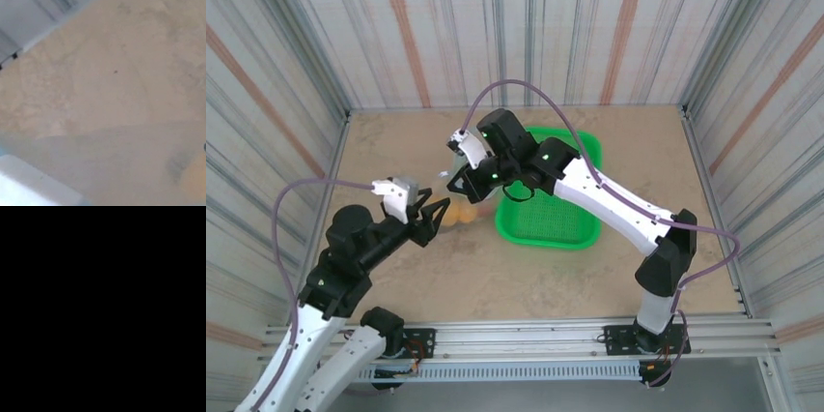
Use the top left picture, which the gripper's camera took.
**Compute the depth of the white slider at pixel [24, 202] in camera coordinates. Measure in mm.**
about 73 millimetres

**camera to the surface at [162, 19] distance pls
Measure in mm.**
about 493 millimetres

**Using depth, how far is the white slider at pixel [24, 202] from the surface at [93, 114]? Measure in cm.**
about 40.6 centimetres

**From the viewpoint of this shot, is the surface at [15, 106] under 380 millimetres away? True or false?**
false

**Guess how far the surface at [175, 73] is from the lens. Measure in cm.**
about 45.2 centimetres

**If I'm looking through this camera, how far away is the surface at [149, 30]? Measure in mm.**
about 494 millimetres

